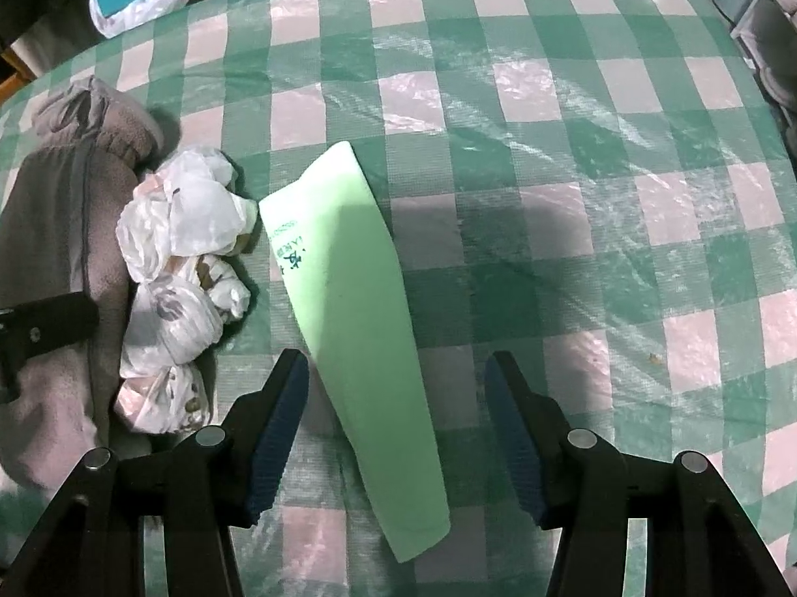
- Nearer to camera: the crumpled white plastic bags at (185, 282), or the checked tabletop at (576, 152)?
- The crumpled white plastic bags is the nearer one.
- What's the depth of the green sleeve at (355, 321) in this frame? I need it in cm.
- It's about 16.5 cm away.
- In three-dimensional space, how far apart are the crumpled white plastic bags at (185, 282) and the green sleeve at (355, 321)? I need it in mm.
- About 71 mm apart.
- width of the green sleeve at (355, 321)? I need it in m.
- Just about 0.043 m.
